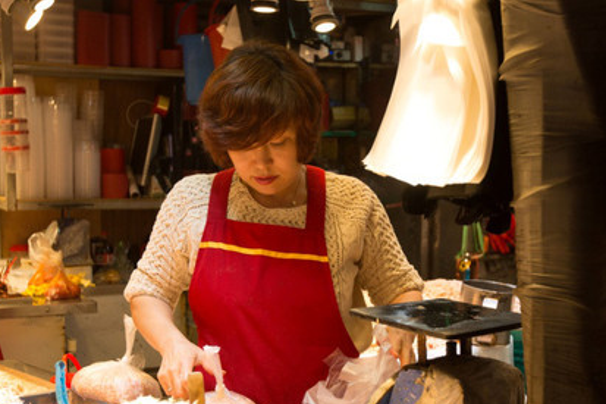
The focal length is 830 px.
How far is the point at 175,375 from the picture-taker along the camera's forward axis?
1.70m

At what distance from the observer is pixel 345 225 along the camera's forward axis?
2.21 meters

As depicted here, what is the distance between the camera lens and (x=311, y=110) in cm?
213

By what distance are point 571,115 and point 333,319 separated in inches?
47.7

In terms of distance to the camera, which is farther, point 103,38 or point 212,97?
point 103,38

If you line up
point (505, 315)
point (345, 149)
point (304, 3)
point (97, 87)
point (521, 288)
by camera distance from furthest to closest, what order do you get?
1. point (345, 149)
2. point (97, 87)
3. point (304, 3)
4. point (505, 315)
5. point (521, 288)

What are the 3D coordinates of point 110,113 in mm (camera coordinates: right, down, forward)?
(-1353, -616, 5911)

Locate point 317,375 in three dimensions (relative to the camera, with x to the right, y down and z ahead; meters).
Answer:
(0.04, 0.45, 2.12)

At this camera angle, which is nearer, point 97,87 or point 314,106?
point 314,106

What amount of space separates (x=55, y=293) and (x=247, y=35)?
172cm

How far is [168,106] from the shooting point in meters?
5.64

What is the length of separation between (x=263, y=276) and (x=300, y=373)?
0.27m

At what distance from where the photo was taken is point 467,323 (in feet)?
4.22

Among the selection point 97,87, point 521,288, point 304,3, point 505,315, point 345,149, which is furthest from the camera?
point 345,149

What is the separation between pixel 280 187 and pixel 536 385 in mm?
1206

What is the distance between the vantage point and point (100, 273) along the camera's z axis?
5485 mm

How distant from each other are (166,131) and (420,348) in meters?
4.46

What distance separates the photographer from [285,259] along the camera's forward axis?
217 centimetres

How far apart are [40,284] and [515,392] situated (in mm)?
3444

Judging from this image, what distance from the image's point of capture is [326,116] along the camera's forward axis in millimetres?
5337

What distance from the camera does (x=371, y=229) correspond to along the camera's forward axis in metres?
2.26

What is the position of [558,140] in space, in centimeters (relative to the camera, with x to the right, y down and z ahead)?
(32, -8, 105)

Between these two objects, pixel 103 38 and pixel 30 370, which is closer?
pixel 30 370
